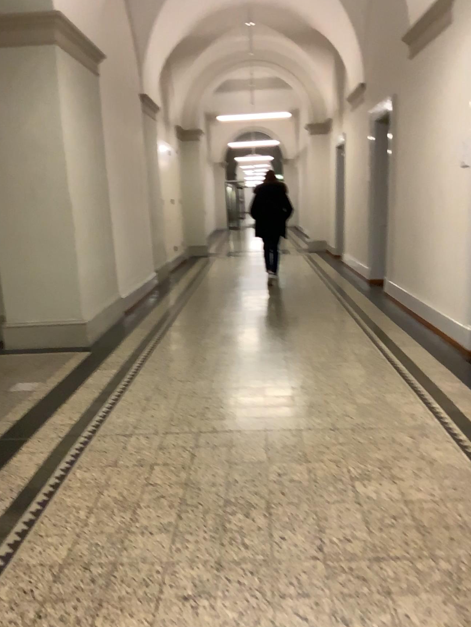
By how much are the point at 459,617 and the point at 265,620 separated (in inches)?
24.7

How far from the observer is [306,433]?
3374 mm

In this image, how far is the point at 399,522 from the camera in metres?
2.42

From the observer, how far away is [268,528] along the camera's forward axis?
242 centimetres

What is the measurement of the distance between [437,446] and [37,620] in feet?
7.07

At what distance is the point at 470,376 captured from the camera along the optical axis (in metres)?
4.27

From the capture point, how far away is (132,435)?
3.43m

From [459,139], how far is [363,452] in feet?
10.5

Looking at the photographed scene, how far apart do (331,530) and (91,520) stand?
104cm

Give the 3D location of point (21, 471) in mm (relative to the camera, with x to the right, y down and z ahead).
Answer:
(-1132, 835, 3046)

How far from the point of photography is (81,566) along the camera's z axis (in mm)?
2222

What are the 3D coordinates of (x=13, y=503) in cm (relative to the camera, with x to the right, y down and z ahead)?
(-104, 90, 271)

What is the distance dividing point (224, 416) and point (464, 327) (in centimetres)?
242

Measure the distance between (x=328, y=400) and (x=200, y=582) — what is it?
200 cm

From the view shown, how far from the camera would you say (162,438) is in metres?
3.37

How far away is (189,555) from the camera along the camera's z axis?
2.26 metres

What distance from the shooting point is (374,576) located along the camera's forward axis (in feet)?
6.87

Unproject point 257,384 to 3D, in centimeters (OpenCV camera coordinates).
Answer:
(17, 53, 429)
